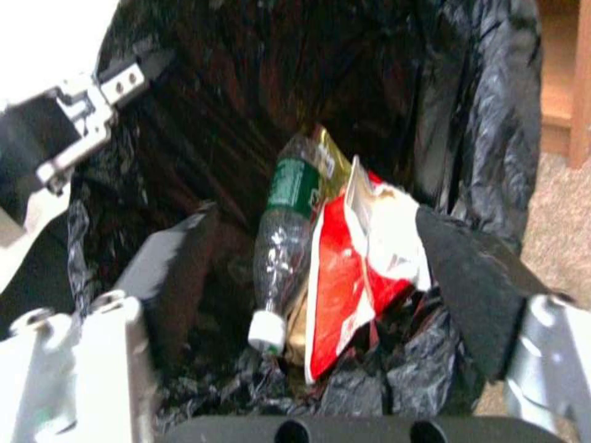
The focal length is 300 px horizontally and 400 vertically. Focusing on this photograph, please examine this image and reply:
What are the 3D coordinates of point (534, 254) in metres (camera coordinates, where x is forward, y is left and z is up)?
(0.422, -0.337, -0.034)

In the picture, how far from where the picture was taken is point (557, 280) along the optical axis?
390 millimetres

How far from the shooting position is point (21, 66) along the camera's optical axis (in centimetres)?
41.7

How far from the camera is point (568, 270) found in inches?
15.36

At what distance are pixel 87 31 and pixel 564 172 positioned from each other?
2.426 ft

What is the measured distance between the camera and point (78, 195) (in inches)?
8.85

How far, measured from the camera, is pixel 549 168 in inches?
18.71

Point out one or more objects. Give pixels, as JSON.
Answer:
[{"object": "small clear bottle", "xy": [286, 233]}, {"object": "red-and-white snack packet", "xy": [357, 270]}]

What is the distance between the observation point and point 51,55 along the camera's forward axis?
0.428 metres

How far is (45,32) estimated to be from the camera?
424 millimetres

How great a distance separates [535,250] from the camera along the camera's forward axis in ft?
1.390

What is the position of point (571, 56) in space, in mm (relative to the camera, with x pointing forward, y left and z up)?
(442, -407, 184)
